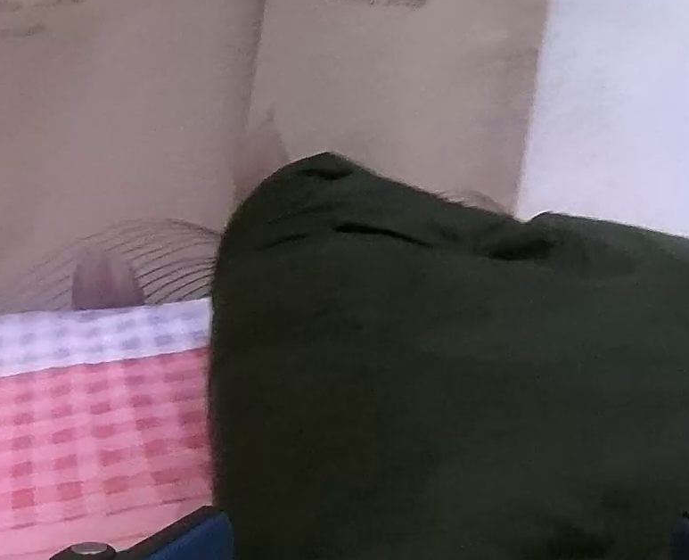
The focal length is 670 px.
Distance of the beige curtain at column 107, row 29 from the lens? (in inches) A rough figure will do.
Approximately 16 inches.
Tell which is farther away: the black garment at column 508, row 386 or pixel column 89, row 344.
I'd go with pixel column 89, row 344.
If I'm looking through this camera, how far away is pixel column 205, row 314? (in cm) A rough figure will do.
50 centimeters from the camera.
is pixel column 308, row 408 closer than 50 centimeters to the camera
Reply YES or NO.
YES.
